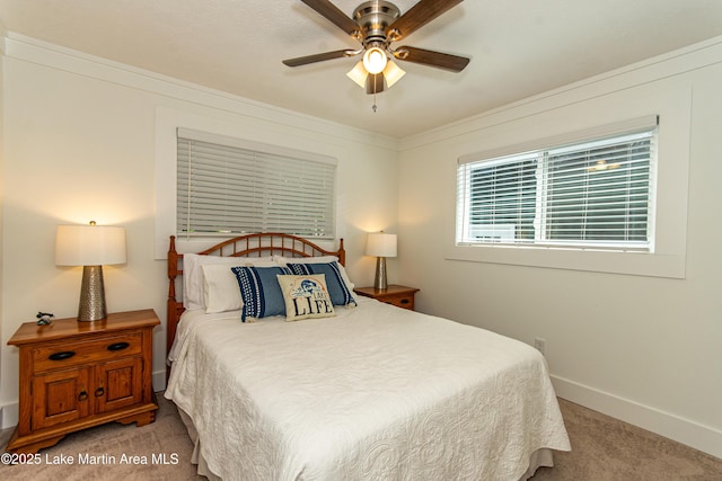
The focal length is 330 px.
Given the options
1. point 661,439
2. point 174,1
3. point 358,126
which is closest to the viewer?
point 174,1

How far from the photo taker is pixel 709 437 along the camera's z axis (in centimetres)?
200

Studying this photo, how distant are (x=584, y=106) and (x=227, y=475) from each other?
10.6 feet

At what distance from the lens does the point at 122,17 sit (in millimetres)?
1886

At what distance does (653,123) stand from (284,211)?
294 centimetres

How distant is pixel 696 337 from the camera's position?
6.81ft

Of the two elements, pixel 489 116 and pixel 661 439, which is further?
pixel 489 116

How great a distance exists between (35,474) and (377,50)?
2.76m

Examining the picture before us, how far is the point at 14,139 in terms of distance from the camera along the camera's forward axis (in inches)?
83.7

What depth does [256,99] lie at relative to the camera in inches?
117

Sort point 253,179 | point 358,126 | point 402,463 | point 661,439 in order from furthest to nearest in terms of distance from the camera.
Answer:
point 358,126
point 253,179
point 661,439
point 402,463

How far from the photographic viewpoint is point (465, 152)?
3.38 m

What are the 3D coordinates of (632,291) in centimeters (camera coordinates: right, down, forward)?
(190, 36, 232)

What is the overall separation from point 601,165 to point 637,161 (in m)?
0.22

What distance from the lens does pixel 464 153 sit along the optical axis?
339 centimetres

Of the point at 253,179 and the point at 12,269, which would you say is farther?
the point at 253,179

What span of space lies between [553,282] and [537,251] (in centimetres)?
27

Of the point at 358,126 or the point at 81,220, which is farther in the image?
the point at 358,126

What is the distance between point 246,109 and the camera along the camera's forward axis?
2977mm

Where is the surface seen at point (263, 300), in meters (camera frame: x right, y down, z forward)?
(-0.68, 0.41, 2.29)

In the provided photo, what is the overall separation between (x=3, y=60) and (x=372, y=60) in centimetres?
234

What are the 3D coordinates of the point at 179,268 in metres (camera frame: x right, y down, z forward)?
(-1.45, 0.23, 2.66)

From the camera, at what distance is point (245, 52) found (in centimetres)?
220
